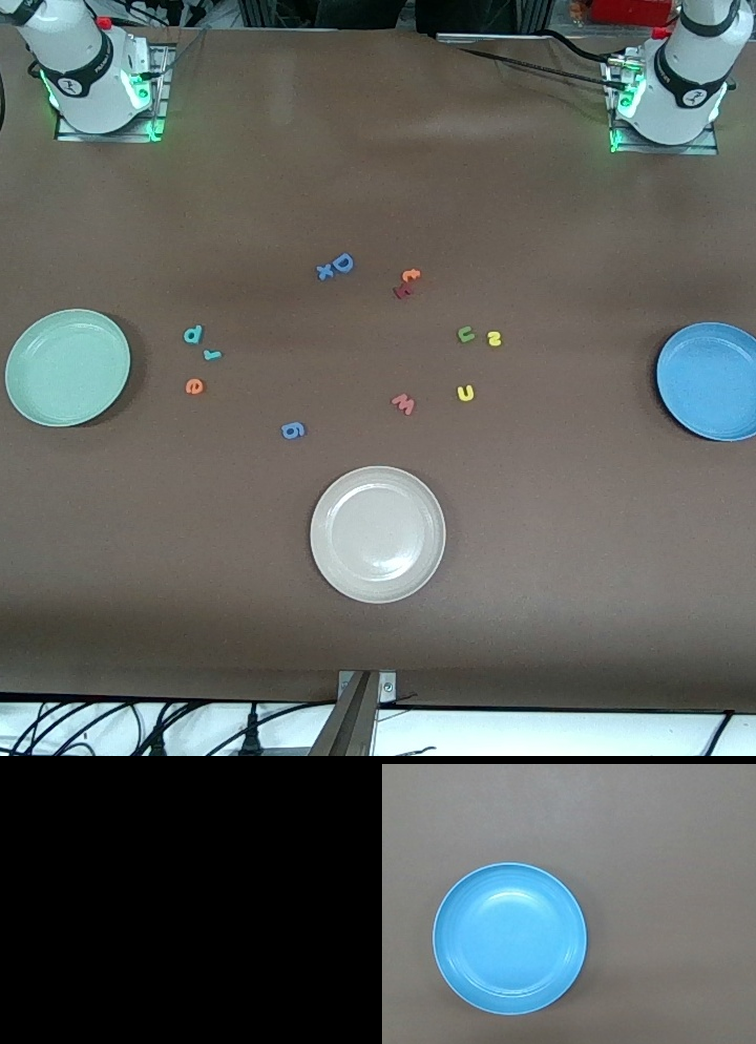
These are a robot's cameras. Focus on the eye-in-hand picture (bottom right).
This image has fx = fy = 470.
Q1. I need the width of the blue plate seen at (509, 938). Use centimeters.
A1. around 19.8 centimeters

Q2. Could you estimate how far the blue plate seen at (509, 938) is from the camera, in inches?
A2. around 24.3 inches

